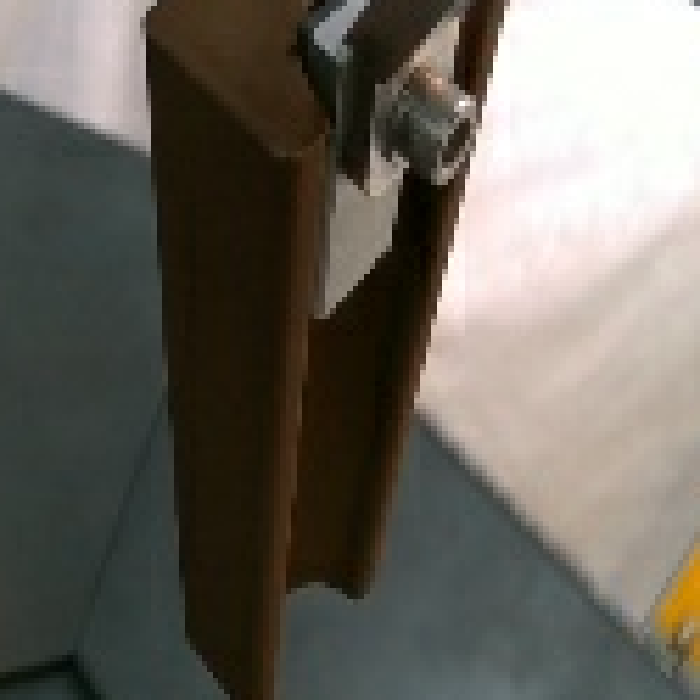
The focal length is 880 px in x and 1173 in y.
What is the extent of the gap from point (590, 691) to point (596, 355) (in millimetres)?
158

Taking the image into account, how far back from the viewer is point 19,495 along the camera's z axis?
1.257ft

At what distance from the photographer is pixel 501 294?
1.780 feet

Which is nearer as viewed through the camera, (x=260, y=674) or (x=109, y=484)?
(x=260, y=674)

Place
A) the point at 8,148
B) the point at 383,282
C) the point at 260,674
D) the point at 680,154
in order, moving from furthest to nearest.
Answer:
the point at 680,154 > the point at 8,148 > the point at 260,674 > the point at 383,282

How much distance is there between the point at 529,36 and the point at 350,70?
50.0 cm

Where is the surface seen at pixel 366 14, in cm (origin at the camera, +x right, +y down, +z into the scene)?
(0.2, -2.9, 10.3)

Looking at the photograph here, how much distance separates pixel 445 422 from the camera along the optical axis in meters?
0.54

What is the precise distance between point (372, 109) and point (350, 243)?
0.067ft

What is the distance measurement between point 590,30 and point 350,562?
0.43 meters

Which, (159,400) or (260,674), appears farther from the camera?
(159,400)

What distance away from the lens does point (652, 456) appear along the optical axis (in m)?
0.51

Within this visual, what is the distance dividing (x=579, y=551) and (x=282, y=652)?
20.0 centimetres

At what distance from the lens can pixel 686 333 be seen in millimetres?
501

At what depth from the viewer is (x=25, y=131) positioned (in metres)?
0.41

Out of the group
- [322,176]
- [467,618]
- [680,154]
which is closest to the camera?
[322,176]

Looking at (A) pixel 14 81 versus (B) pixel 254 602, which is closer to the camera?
(B) pixel 254 602

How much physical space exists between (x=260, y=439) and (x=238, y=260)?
2.7 centimetres

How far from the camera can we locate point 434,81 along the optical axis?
0.10 m

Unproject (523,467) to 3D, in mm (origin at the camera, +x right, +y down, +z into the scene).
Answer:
(99, 52, 530)

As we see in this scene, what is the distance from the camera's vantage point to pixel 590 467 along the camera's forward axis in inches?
20.54

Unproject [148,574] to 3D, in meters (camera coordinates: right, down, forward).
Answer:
(-0.100, 0.084, 0.425)

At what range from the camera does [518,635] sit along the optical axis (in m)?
0.42
